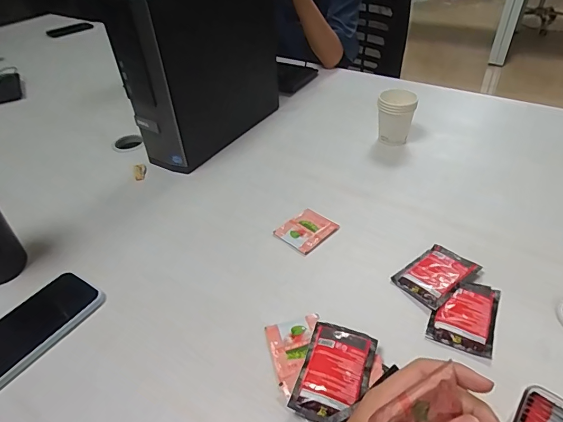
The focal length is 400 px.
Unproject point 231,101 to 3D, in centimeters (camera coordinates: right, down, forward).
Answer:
(-9.4, -20.5, 73.9)

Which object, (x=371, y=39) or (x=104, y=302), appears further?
(x=371, y=39)

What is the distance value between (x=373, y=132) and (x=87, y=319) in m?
0.583

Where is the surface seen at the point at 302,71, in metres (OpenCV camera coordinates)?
(0.052, -0.348, 0.989)

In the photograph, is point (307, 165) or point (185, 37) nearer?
point (185, 37)

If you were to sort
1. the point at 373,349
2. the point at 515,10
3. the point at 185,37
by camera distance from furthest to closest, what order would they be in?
the point at 515,10
the point at 185,37
the point at 373,349

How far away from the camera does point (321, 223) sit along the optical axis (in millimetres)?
588

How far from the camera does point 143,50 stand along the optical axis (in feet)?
1.865

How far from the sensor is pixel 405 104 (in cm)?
71.1

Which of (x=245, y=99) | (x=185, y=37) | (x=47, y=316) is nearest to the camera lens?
(x=47, y=316)

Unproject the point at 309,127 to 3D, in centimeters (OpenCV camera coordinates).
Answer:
(5.5, -16.2, 76.8)

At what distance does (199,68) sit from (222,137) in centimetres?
14.9

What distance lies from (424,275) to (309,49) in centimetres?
66.5

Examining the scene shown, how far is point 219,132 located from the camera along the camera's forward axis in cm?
74.5

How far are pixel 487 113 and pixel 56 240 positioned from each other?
787 millimetres

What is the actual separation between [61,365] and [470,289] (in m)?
0.482

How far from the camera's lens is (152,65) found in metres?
0.579

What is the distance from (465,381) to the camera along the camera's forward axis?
0.865ft

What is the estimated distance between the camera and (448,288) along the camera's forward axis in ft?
1.582

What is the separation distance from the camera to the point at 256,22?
71.4 centimetres

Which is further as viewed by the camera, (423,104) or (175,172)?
(423,104)

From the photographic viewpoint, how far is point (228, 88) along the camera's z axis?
2.357 feet

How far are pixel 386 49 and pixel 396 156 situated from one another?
777 millimetres
